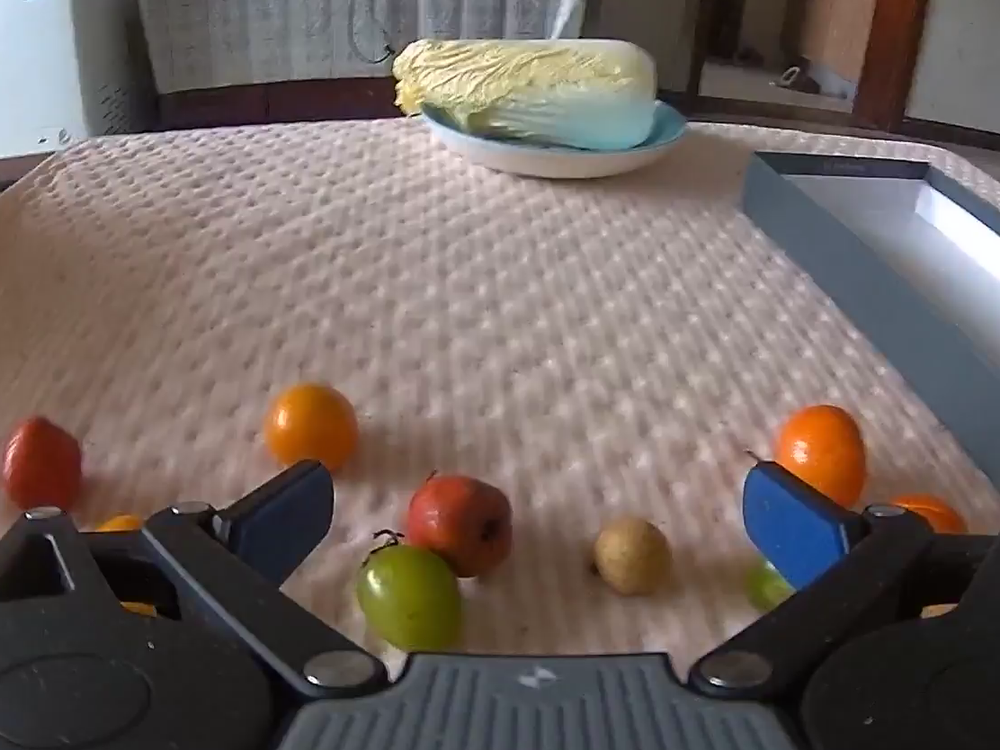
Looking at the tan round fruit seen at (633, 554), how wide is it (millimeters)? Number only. 23
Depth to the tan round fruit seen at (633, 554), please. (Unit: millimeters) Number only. 183
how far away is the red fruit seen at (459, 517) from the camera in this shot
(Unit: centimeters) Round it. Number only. 18
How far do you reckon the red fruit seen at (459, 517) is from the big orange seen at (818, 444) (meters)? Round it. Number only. 0.12
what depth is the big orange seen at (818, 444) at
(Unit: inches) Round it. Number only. 8
